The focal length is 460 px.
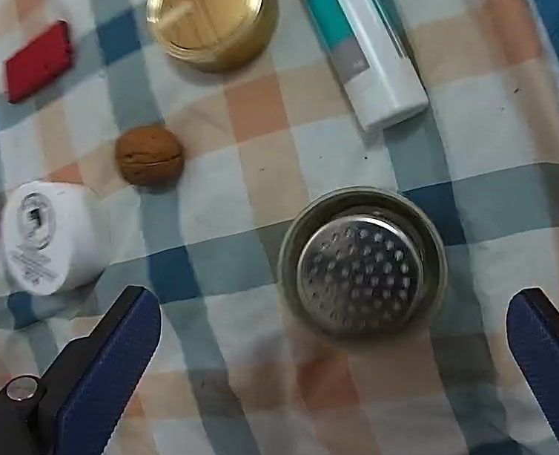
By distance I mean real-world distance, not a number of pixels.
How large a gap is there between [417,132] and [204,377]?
187mm

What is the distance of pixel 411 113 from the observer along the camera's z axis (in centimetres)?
19.7

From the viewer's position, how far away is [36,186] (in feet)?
0.822

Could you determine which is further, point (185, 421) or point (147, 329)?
point (185, 421)

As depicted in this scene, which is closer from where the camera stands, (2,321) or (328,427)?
(328,427)

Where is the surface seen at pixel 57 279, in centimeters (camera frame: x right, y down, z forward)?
(-13.6, 3.5, 25.5)

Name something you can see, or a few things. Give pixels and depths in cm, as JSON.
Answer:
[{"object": "strainer", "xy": [362, 272], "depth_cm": 19.0}]

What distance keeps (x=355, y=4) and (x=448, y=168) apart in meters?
0.088

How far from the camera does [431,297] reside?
0.607 ft

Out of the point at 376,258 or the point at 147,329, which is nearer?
the point at 147,329

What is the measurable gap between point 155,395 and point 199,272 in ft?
0.323

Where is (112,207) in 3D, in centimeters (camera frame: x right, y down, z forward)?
(-10.7, -1.0, 28.0)

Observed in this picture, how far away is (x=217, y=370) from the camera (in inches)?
10.38

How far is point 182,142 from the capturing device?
25.5 centimetres

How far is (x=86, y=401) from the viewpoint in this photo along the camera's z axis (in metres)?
0.085

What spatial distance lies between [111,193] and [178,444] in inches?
6.81

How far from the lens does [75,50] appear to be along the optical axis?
0.271m

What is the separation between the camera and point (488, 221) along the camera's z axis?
7.79 inches
